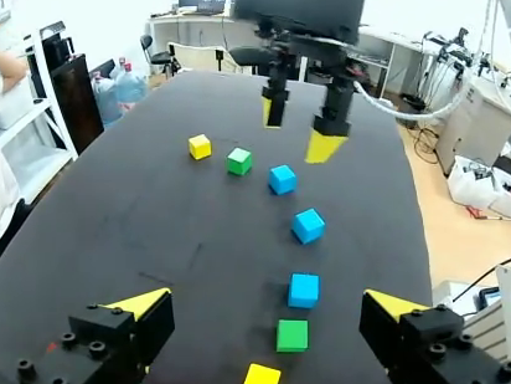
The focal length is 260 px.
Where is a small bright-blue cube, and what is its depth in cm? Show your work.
Location: (308, 223)
Opposite edges: (294, 233), (321, 219)
Span in the image = sqrt((321 - 294)^2 + (233 - 219)^2) = 30 px
True span ≈ 4.2 cm
Depth = focal length * true span / span in the image = 260 * 4.2 / 30 = 36.4 cm
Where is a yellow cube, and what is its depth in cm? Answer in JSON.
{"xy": [261, 382], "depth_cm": 20.3}
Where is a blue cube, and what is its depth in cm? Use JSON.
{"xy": [305, 285], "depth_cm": 27.9}
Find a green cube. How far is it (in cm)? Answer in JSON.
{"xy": [292, 332], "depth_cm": 24.1}
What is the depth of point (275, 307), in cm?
28.8
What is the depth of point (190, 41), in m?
2.784
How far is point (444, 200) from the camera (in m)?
1.523
